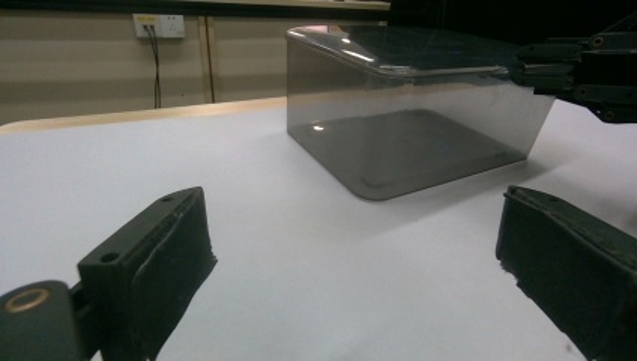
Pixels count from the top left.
<question>Of the point at 299,131 and the point at 245,89, which has the smaller depth? Answer in a sentence.</question>
<answer>That would be the point at 299,131.</answer>
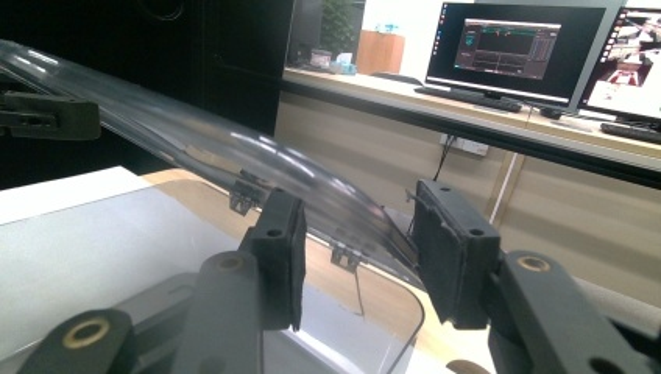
<question>Of the point at 117,211 and the point at 644,273, which has the smaller depth? Answer in a sentence.</question>
<answer>That would be the point at 117,211.</answer>
